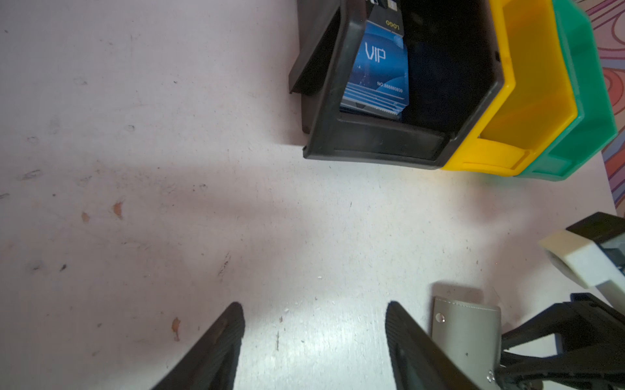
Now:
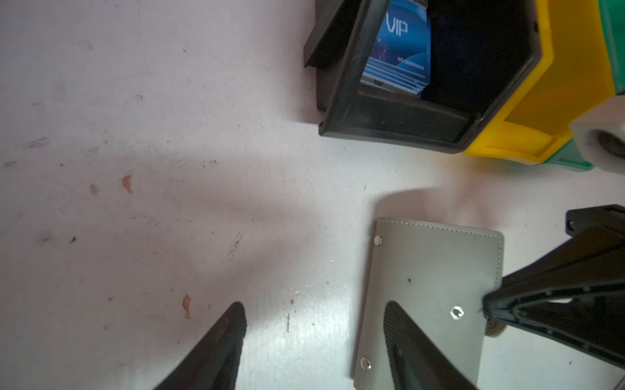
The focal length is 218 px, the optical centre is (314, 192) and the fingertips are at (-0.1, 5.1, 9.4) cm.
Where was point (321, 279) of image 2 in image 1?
[309, 296]
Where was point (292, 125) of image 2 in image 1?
[279, 147]
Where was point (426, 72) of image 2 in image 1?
[405, 95]
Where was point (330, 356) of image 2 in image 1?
[320, 373]
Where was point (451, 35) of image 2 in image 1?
[426, 61]
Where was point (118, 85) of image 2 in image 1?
[111, 116]
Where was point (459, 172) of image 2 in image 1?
[441, 185]
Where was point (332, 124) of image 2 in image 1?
[315, 147]
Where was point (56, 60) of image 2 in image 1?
[52, 96]
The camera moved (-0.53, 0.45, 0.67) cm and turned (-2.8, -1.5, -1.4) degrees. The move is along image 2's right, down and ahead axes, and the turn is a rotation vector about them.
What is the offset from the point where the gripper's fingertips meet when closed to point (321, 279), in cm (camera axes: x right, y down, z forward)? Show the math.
Same point in image 1: (309, 296)
Lens distortion: small
Corrected for the turn = (309, 296) rotated by (2.8, 1.5, 1.4) degrees = (312, 283)
Disparity in x = 312 - 321 = -9 px, too small to triangulate
Depth ≈ 14.0 cm
Right of the camera ≈ 0.5 cm
Down from the camera ≈ 5.3 cm
Offset = (right, down, depth) - fingertips = (0.5, 5.3, 14.0) - (-0.1, 5.1, 9.4) = (0.6, 0.2, 4.6) cm
Between the fingers? no
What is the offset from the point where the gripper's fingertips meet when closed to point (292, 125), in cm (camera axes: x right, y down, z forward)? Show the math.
Same point in image 1: (279, 147)
Lens distortion: small
Corrected for the turn = (279, 147) rotated by (2.8, 1.5, 1.4) degrees = (286, 135)
Disparity in y = 135 - 125 = 10 px
Pixels from centre = 135 - 192 = -57 px
Depth = (focal length · move down - pixels from centre · move ahead) / disparity = (218 · 0.45 - (-57) · 0.67) / 10 = (98.1 - (-38.19)) / 10 = 136.29 / 10 = 13.6 cm
Right of the camera ≈ -1.4 cm
Down from the camera ≈ -3.9 cm
Offset = (right, down, depth) - fingertips = (-1.4, -3.9, 13.6) - (-0.1, 5.1, 9.4) = (-1.3, -9.0, 4.2) cm
Between the fingers? no
